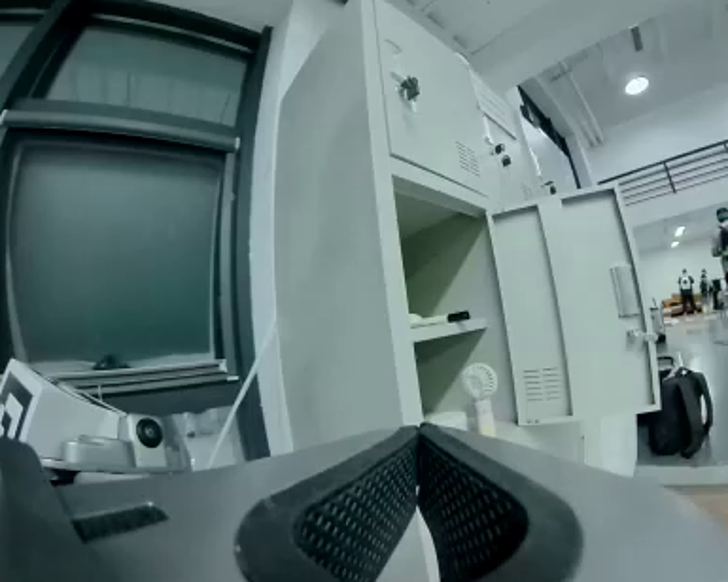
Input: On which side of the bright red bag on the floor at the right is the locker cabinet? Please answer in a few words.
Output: The bag is black; the cabinet is left.
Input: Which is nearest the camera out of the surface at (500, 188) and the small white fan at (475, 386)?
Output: small white fan at (475, 386)
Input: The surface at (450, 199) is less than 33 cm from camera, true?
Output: No
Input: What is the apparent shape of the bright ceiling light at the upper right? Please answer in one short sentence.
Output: The ceiling light appears round.
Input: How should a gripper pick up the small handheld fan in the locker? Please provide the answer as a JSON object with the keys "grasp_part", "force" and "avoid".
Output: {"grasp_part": "handle", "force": "gentle", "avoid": "pressing on the fan's grille"}
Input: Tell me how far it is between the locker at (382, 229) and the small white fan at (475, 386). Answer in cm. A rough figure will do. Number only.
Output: 30
